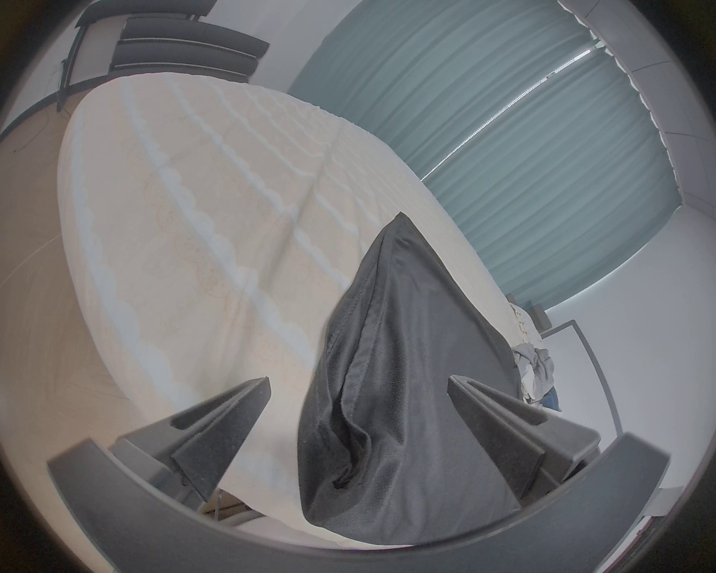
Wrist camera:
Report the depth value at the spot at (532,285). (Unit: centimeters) approx. 144.2 centimeters
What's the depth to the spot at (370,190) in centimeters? approx. 36.1 centimeters
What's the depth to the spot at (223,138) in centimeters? approx. 16.2 centimeters
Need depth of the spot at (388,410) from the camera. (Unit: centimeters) approx. 13.3 centimeters
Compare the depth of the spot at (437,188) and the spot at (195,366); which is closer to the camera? the spot at (195,366)
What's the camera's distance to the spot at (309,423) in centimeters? approx. 10.0 centimeters
